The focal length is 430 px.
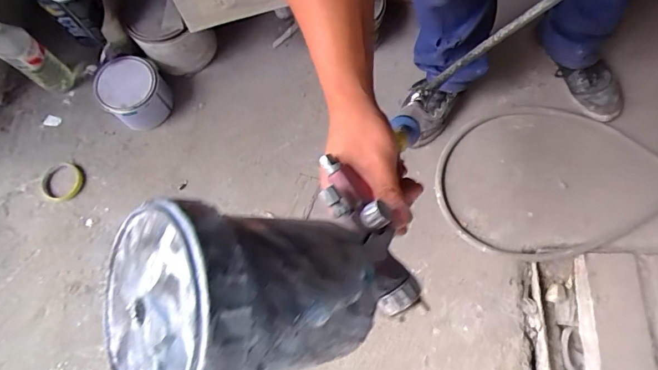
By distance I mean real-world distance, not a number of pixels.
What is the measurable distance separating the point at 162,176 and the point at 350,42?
2.322 ft

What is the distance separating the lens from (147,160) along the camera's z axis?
0.977 metres

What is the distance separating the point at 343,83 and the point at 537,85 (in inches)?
30.17

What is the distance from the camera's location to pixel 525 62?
3.194 ft

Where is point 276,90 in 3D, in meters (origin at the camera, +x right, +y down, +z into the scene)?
(-0.121, -0.219, 1.007)

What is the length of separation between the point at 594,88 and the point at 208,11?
2.627 feet

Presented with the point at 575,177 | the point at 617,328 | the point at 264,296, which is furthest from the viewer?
the point at 575,177

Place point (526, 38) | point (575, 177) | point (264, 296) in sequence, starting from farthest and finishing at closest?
1. point (526, 38)
2. point (575, 177)
3. point (264, 296)

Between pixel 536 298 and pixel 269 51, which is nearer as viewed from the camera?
pixel 536 298

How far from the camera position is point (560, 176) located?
89.0 centimetres

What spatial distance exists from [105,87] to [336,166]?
2.455 feet

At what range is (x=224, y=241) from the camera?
0.583 feet

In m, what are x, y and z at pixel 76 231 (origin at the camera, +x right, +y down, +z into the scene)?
(-0.523, 0.097, 0.909)

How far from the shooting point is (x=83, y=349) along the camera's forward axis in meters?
0.851

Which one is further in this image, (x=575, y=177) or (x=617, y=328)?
(x=575, y=177)

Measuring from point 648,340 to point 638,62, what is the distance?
2.118 ft

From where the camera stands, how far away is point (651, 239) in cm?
81.4

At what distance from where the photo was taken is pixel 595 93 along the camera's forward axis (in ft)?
2.954

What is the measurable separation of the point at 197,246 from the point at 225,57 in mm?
985

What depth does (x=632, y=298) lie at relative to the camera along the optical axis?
2.591ft

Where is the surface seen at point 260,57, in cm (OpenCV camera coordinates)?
(-16.1, -30.2, 103.6)

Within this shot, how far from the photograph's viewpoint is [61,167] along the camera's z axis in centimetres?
97.1

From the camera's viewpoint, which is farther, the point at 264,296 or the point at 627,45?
the point at 627,45
